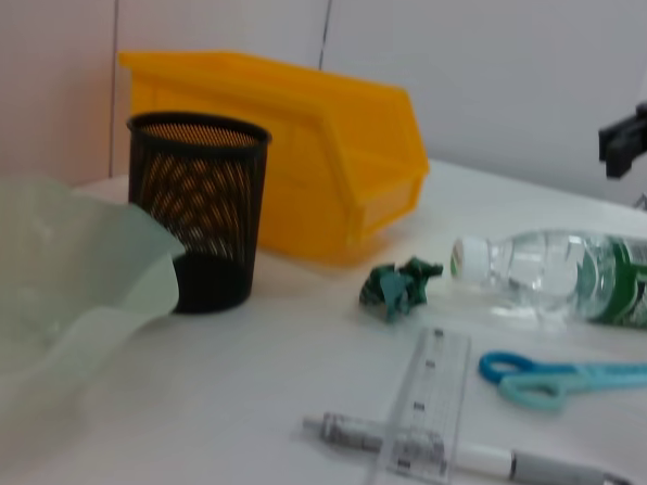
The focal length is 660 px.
Tell me the depth offset from the pen holder located at column 200, row 225 to the surface at column 340, row 107. (in millimeters) Leave out the unit. 195
For this image, determine the depth of the surface at column 573, row 477. (in millimeters) Leave out the unit. 288
I'd like the distance from the camera to the surface at column 193, row 126. (in millimeters) Leave out the unit. 425
how far apart the surface at column 232, row 111 and the pen holder located at column 200, row 225
(in millimeters) Leave out the unit. 130
Which has the lower depth value, the surface at column 83, row 87 or the surface at column 493, row 331? surface at column 493, row 331
What depth does the camera see the surface at column 289, row 294 at? (in millimeters) Leave out the unit. 428
Guess how far the surface at column 232, row 111 is from the lens. (in millimeters) Leave out the unit. 472
Distance, the surface at column 289, row 294 to the surface at column 573, row 477? (in millimeters) Leave out the unit. 202
